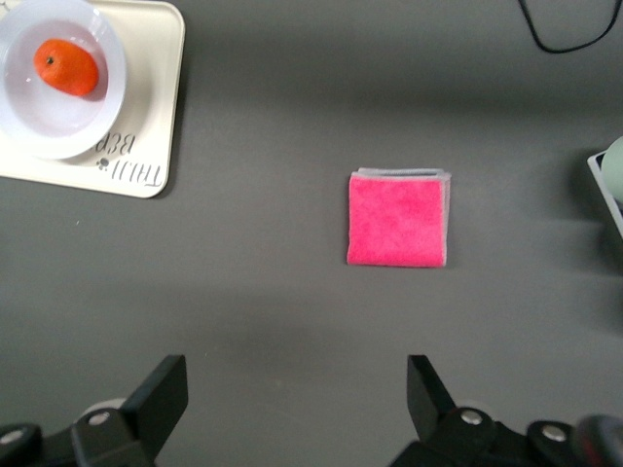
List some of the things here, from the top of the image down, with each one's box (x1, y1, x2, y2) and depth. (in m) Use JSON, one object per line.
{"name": "white bowl", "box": [0, 0, 127, 160], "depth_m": 0.555}
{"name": "cream tray", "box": [0, 0, 185, 198], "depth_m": 0.535}
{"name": "pink cloth", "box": [347, 169, 451, 268], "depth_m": 0.464}

